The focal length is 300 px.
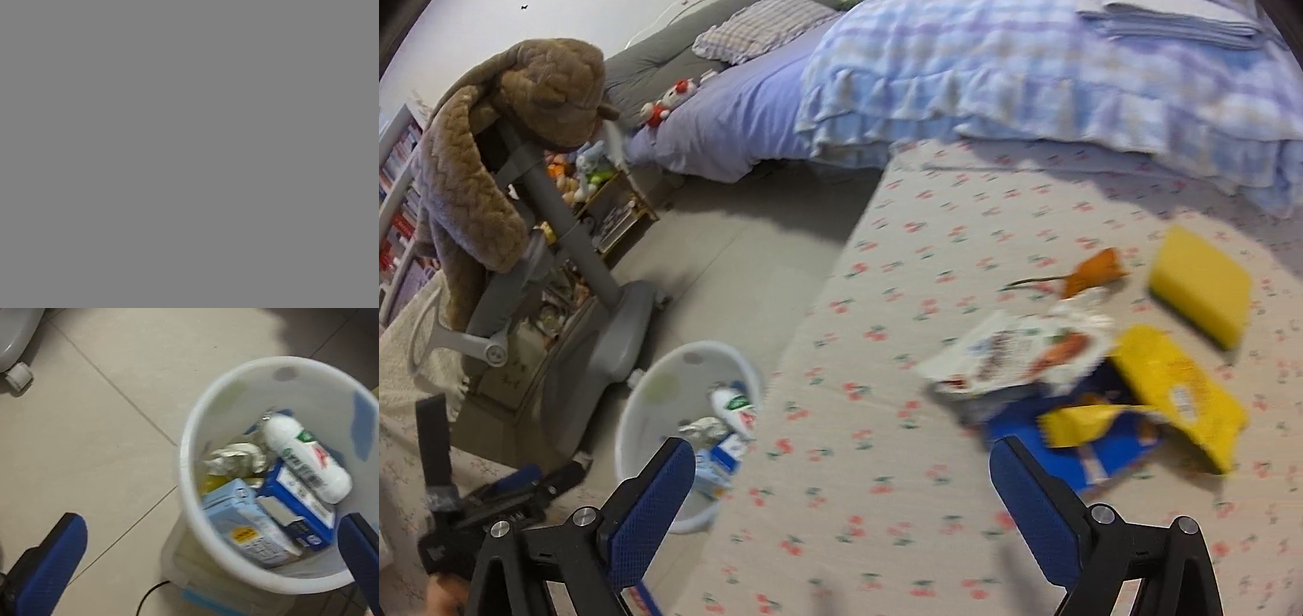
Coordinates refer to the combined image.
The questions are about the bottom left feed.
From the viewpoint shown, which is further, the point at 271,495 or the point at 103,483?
the point at 103,483

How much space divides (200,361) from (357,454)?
1.424ft

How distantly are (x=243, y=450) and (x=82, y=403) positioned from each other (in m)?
0.422

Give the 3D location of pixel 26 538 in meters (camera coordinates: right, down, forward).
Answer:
(-0.303, 0.147, 0.485)

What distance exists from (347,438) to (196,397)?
36.1cm

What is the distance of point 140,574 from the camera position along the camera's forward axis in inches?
18.20

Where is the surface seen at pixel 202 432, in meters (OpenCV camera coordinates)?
(0.010, -0.023, 0.236)

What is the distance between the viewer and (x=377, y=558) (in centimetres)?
7.4

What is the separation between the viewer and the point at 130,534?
1.599 feet

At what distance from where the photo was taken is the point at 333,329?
2.121 feet

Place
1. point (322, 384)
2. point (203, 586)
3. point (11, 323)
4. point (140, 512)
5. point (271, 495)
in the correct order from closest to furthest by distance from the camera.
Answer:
point (322, 384) < point (271, 495) < point (203, 586) < point (140, 512) < point (11, 323)

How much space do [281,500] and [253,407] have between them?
0.089 meters

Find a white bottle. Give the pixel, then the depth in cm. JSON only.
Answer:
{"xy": [309, 462], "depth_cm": 26.6}

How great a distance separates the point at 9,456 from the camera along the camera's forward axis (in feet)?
1.790

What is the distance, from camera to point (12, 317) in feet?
1.838

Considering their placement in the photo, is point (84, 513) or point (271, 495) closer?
point (271, 495)

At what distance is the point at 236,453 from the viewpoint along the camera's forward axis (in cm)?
27.8

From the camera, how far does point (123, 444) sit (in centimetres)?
54.8
